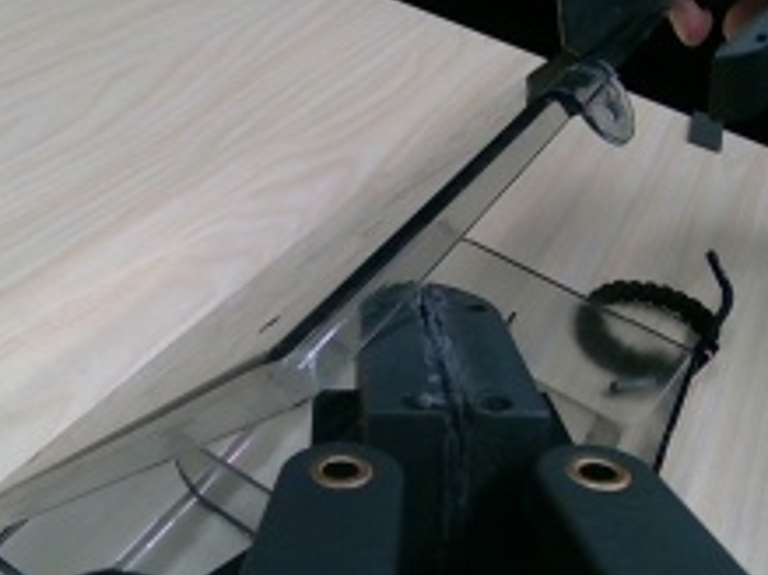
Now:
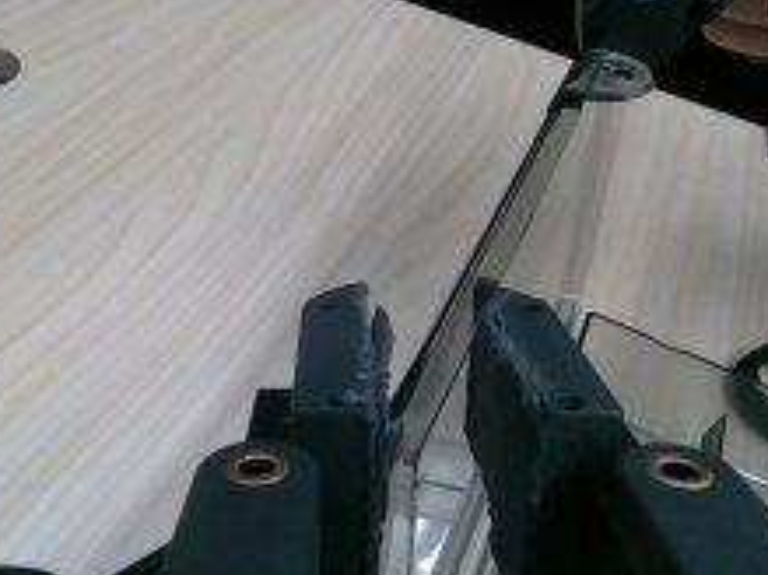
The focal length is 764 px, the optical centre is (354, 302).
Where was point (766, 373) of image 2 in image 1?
[626, 307]
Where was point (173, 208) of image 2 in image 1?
[61, 117]
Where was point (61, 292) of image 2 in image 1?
out of view
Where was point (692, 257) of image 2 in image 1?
[576, 209]
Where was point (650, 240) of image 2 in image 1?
[536, 191]
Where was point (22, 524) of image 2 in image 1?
out of view
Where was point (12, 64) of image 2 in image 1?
out of view
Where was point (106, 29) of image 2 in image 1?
out of view
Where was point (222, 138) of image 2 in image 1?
[130, 69]
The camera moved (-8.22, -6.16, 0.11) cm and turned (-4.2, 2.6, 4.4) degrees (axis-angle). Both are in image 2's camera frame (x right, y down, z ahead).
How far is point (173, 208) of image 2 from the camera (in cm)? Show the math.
In image 1: (61, 117)
Lens distortion: small
Corrected for the turn = (61, 117) rotated by (4.2, -2.6, -4.4) degrees = (-2, 78)
Disparity in x = -2 - 173 = -175 px
Pixels from centre = -2 - 354 = -356 px
Depth = (focal length * move right - pixels from centre * move ahead) / disparity = (764 * (-8.22) - (-356) * 0.11) / (-175) = (-6280.08 - (-39.16)) / (-175) = -6240.92 / (-175) = 35.7 cm
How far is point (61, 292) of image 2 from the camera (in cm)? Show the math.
In image 1: out of view, so can't triangulate
Depth by eye: about 30.8 cm
